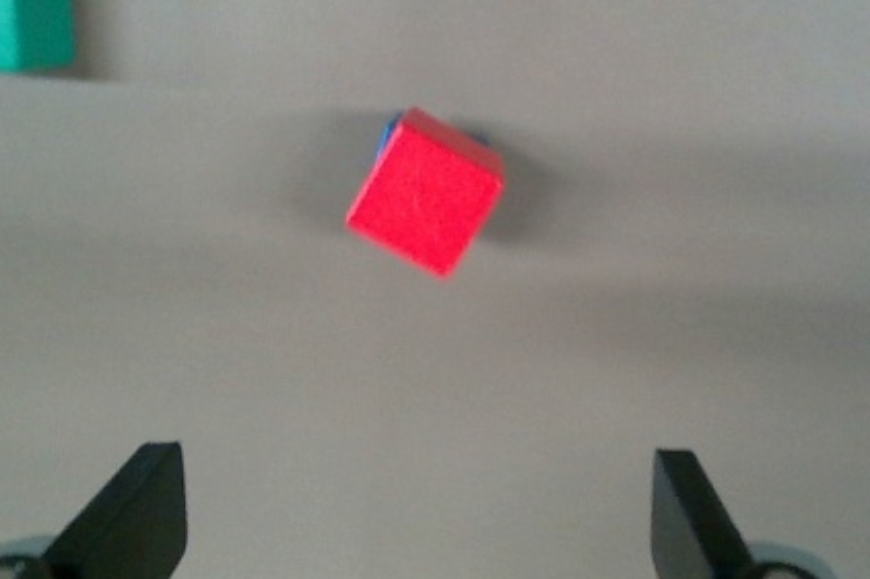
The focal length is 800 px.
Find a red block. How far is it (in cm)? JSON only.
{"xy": [436, 184], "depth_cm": 34.1}
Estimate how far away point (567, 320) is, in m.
0.435
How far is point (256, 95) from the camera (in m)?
0.414
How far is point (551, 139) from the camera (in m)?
0.413
